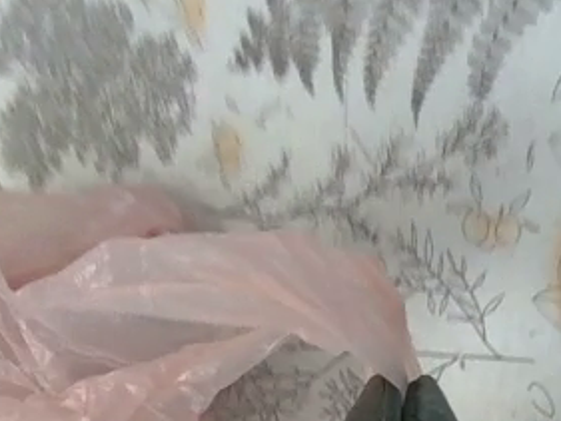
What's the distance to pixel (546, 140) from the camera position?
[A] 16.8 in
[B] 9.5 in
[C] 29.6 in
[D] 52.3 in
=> [B]
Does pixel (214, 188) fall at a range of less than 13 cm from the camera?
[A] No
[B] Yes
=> [A]
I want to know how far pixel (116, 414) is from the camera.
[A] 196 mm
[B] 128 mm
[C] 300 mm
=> [A]
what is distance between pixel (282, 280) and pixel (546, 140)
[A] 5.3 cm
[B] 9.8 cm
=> [B]
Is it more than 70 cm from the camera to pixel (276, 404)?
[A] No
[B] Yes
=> [A]
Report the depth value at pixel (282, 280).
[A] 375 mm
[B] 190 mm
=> [B]
